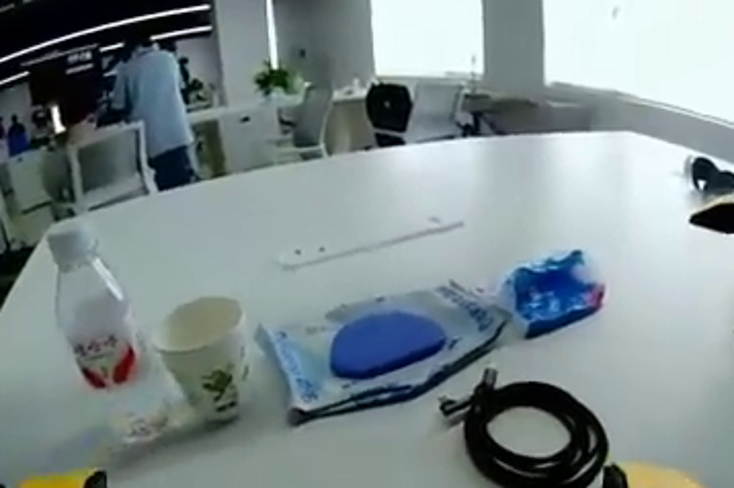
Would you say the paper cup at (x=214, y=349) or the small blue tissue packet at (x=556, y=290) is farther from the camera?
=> the small blue tissue packet
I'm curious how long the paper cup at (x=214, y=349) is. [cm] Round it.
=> 9 cm
